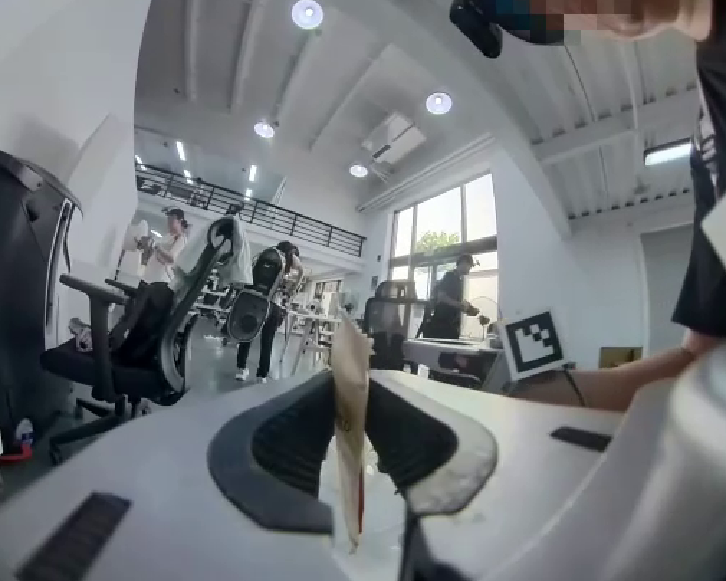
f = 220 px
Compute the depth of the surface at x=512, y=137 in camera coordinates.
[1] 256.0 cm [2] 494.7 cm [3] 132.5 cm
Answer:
3
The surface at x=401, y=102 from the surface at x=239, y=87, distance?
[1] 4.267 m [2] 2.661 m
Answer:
1
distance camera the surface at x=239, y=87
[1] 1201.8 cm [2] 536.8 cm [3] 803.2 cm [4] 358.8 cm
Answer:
4
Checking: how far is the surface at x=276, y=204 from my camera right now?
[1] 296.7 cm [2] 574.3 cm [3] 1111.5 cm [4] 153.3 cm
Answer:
2
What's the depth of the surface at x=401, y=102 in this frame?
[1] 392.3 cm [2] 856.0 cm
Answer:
1
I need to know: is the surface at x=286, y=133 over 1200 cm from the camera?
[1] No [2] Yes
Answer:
1
